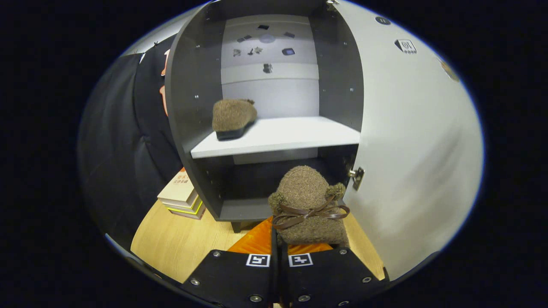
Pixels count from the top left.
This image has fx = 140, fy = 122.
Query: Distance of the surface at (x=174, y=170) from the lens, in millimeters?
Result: 737 mm
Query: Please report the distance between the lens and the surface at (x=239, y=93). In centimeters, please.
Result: 38.5 cm
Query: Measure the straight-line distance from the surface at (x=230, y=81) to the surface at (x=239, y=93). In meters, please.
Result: 0.058 m
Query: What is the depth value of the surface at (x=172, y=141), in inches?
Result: 26.0 in
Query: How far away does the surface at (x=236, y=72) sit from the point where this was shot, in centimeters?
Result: 34.7 cm
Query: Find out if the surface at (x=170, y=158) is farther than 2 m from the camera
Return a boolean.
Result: false
